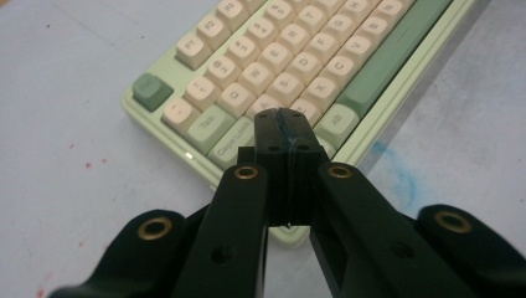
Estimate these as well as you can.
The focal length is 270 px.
**To put the green spacebar at the image centre by turning the camera, should the camera turn left or right?**
right

**Should a centred tool travel away from or towards the left side of the frame to grab the green spacebar?**
away from

